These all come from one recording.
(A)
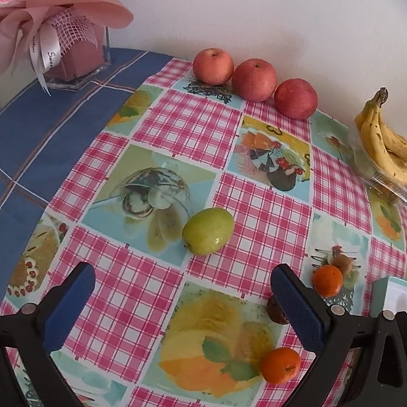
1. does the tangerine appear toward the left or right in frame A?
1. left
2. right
2. right
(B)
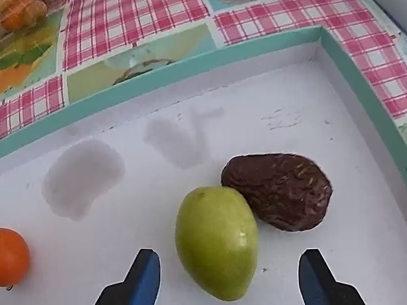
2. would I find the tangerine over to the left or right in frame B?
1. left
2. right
1. left
